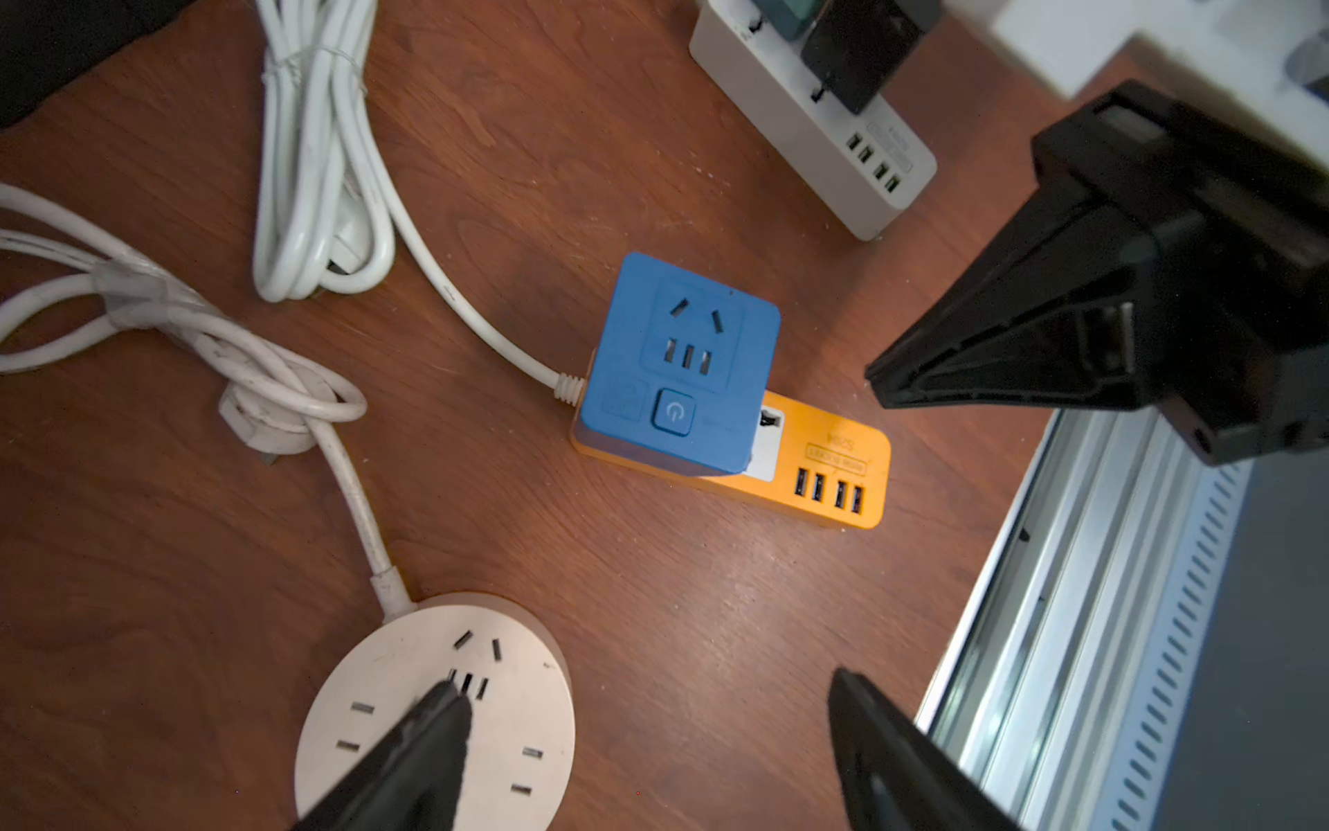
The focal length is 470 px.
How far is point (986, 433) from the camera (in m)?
0.291
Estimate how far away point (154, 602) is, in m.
0.190
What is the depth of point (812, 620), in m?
0.250
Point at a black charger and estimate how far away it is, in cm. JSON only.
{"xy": [865, 36], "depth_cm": 23.1}
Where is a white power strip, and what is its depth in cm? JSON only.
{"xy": [865, 160], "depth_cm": 26.7}
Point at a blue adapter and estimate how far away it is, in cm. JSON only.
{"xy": [680, 370], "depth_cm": 15.7}
